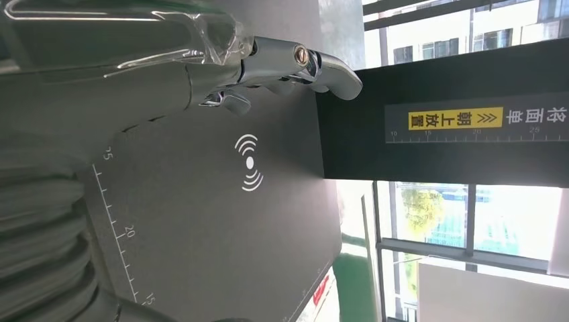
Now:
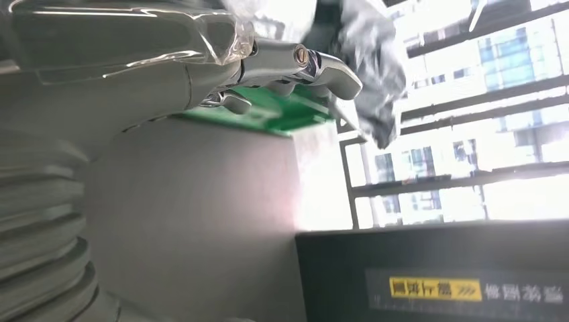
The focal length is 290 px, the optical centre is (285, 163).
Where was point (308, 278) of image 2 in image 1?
[326, 120]
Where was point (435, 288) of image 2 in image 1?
[455, 118]
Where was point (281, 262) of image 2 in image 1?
[300, 99]
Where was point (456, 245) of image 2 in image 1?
[486, 72]
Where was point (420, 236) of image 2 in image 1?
[448, 65]
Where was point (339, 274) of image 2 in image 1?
[357, 113]
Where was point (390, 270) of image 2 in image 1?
[412, 104]
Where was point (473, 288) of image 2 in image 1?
[495, 115]
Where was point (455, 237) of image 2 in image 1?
[487, 62]
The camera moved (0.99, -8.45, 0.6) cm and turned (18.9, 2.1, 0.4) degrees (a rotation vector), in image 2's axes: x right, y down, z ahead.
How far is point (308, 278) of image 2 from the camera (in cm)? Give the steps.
In image 1: (326, 120)
Lens distortion: small
Corrected for the turn = (326, 120) rotated by (-18.9, -2.1, -0.4) degrees = (315, 216)
Parallax in y = 216 - 278 = -62 px
Pixels from centre = 216 - 163 = 53 px
Depth = (focal length * move down - pixels from centre * move ahead) / parallax = (290 * (-8.45) - 53 * 0.6) / (-62) = (-2450.5 - 31.8) / (-62) = -2482.3 / (-62) = 40.0 cm
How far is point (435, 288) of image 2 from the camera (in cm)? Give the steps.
In image 1: (455, 118)
Lens distortion: small
Corrected for the turn = (455, 118) rotated by (-18.9, -2.1, -0.4) degrees = (441, 213)
Parallax in y = 213 - 288 = -75 px
Pixels from centre = 213 - 163 = 50 px
Depth = (focal length * move down - pixels from centre * move ahead) / parallax = (290 * (-8.45) - 50 * 0.6) / (-75) = (-2450.5 - 30) / (-75) = -2480.5 / (-75) = 33.1 cm
